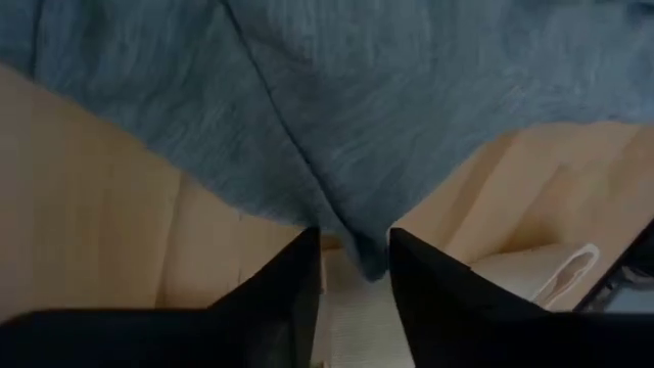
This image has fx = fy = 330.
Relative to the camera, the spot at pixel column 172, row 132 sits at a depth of 99mm.
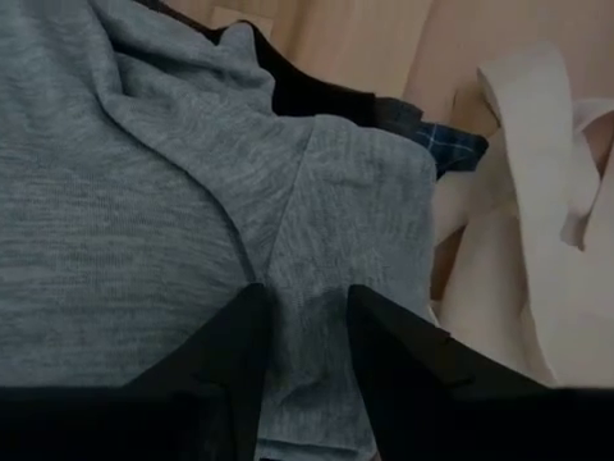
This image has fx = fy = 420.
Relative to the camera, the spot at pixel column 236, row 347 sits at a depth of 70mm.
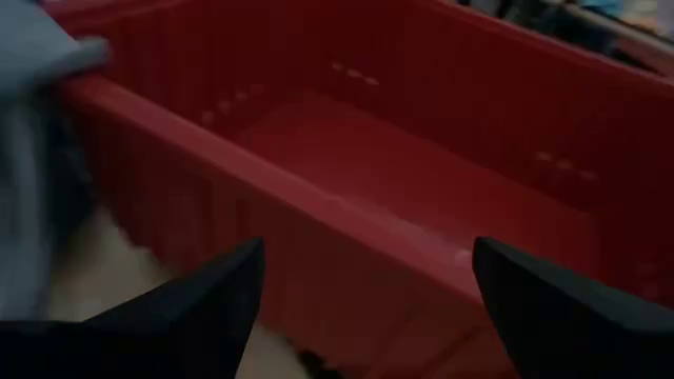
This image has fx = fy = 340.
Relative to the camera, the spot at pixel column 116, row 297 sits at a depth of 344mm.
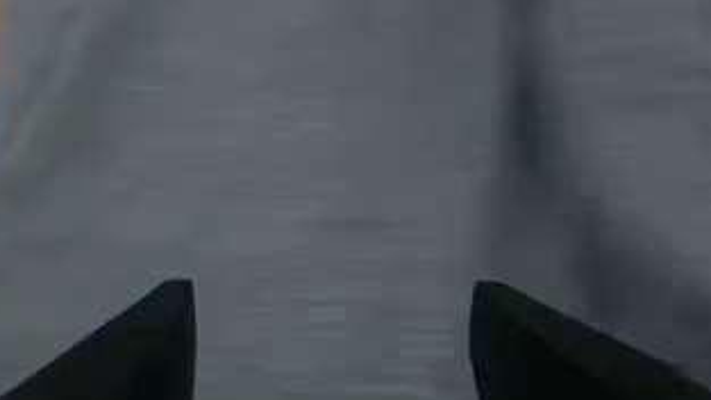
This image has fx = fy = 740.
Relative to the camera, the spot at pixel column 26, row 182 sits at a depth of 192mm.
